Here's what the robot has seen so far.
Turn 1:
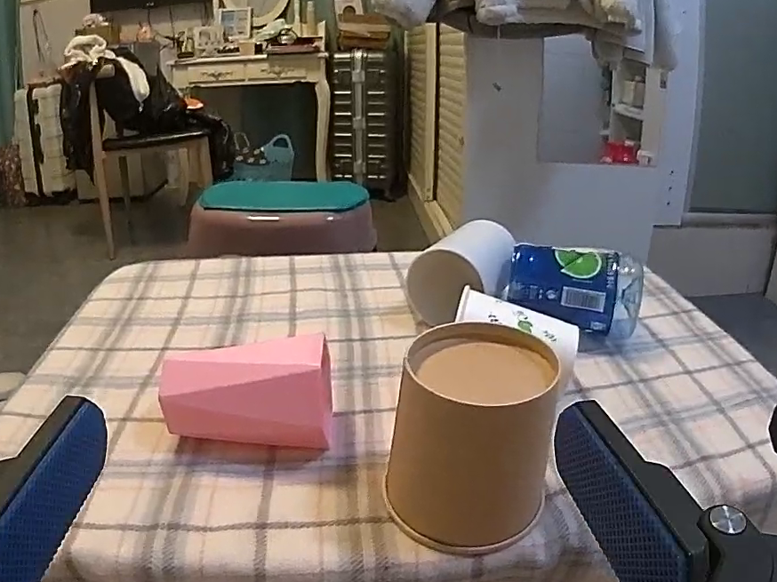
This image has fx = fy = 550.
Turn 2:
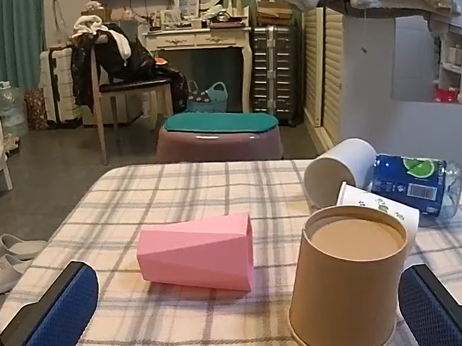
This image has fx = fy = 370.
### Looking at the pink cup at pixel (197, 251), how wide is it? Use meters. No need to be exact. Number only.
0.06

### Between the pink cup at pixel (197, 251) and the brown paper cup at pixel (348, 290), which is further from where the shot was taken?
pink cup

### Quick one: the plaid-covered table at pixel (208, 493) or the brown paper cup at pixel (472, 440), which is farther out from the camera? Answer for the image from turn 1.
plaid-covered table

